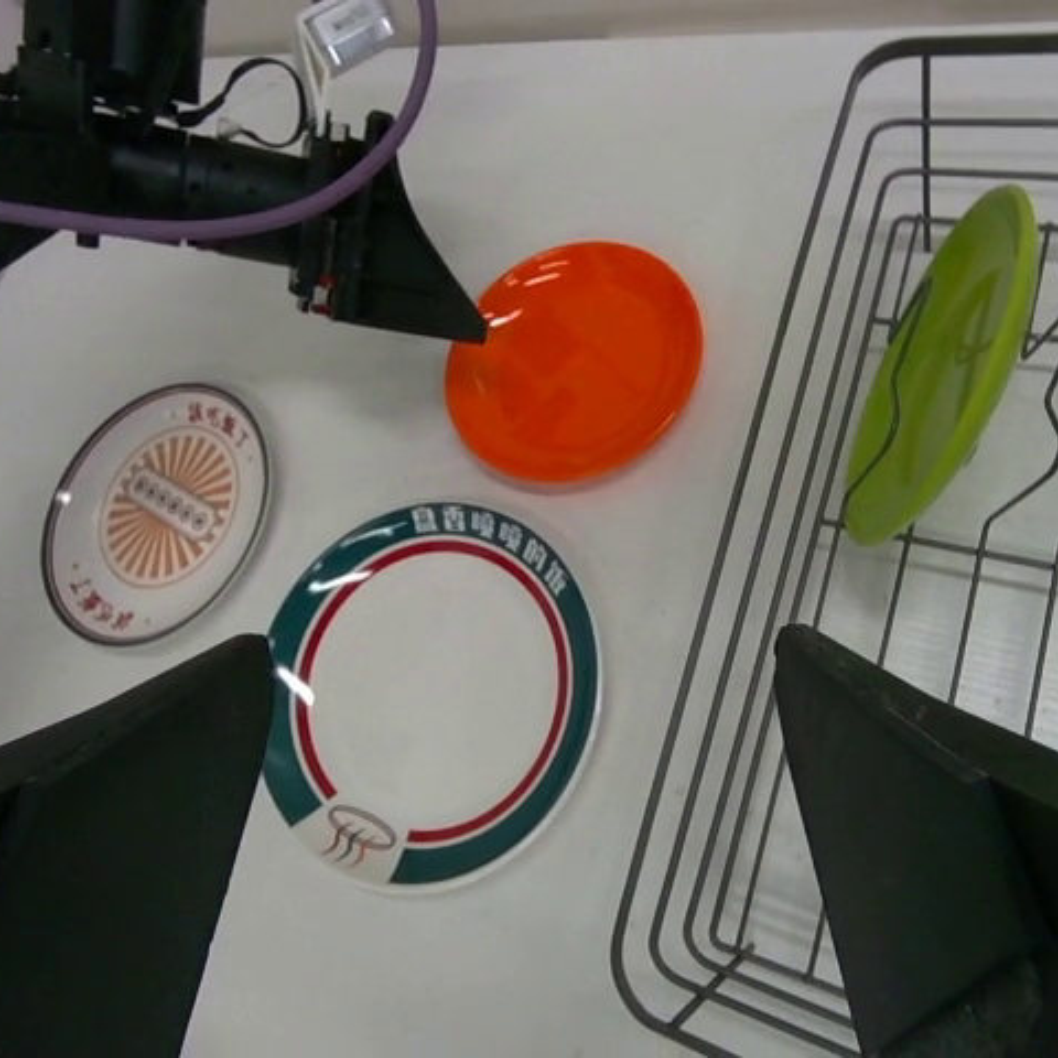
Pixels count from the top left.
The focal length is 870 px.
Suppose you trimmed away the left half of the picture. Would most of the plain lime green plate @ [957, 340] remain?
yes
If the plain lime green plate @ [957, 340] gets towed away from the middle of the image, which side goes last, left or right?
left
